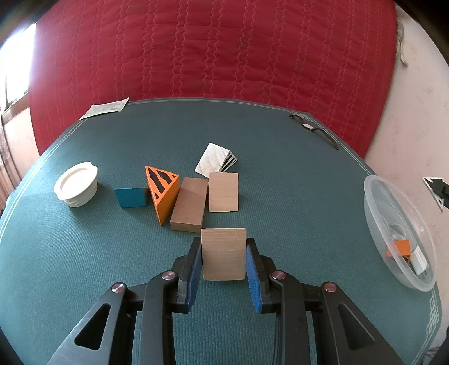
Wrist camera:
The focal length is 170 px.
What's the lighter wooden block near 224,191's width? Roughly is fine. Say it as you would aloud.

Three centimetres

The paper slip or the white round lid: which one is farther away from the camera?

The paper slip

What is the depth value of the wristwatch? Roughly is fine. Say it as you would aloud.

Forty centimetres

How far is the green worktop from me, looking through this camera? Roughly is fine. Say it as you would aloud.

Ten centimetres

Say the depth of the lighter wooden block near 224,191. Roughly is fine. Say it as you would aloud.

Seventeen centimetres

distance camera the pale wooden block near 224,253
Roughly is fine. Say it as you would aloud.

Eleven centimetres

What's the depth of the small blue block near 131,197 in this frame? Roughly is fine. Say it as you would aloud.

Fifteen centimetres

